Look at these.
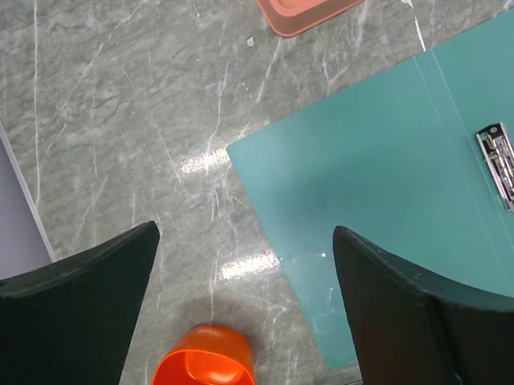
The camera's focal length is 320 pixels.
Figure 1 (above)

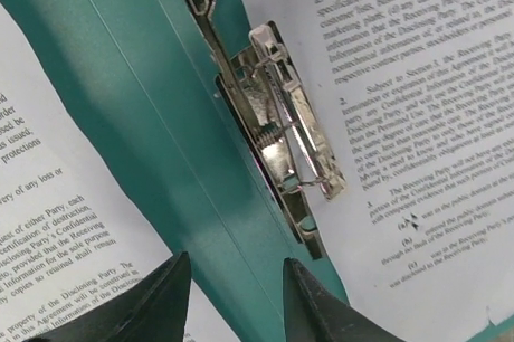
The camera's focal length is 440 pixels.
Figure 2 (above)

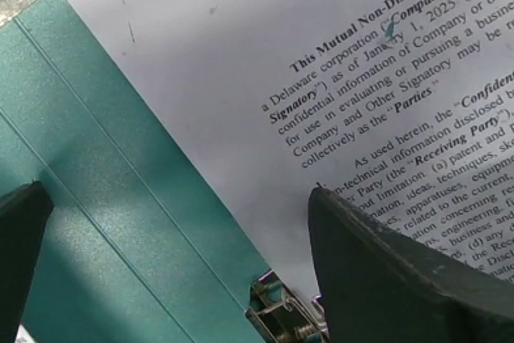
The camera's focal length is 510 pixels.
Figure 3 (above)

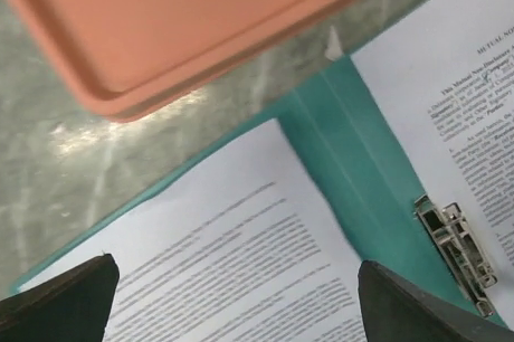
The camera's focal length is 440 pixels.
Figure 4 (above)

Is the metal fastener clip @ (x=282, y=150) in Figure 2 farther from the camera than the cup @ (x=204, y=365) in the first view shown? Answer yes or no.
No

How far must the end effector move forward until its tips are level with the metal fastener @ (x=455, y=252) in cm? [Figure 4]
Approx. 9.0 centimeters

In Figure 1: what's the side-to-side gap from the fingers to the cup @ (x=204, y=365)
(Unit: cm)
6.0 centimeters left

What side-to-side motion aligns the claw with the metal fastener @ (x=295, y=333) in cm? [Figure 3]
3.8 centimeters right

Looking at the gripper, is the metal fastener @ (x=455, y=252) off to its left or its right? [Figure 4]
Right

